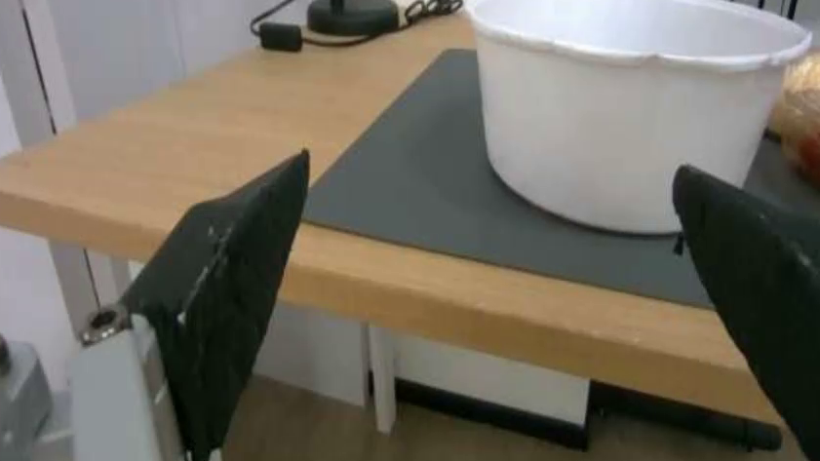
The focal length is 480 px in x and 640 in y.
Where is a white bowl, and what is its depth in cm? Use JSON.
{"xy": [614, 85], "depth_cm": 26.3}
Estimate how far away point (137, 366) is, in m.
0.068
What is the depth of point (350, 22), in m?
0.691
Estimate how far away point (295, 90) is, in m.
0.519
